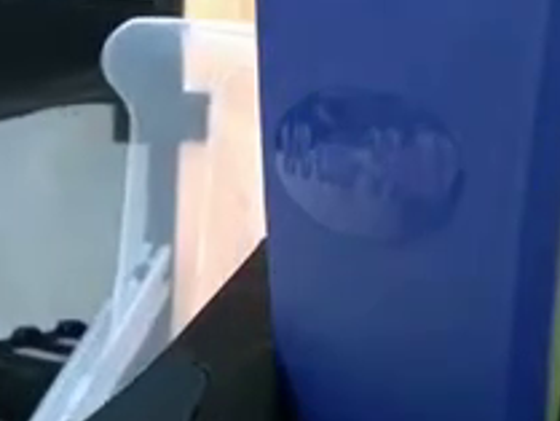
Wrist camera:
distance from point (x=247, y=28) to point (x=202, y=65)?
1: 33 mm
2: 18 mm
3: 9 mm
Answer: 1: 33 mm
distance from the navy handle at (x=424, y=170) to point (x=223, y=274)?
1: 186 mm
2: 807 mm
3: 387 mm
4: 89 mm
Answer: 3: 387 mm
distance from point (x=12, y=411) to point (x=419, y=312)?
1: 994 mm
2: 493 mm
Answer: 2: 493 mm
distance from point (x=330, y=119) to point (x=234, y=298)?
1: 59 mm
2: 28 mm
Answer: 2: 28 mm
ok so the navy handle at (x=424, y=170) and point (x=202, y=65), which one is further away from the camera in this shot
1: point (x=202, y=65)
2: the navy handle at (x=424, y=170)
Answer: 1: point (x=202, y=65)
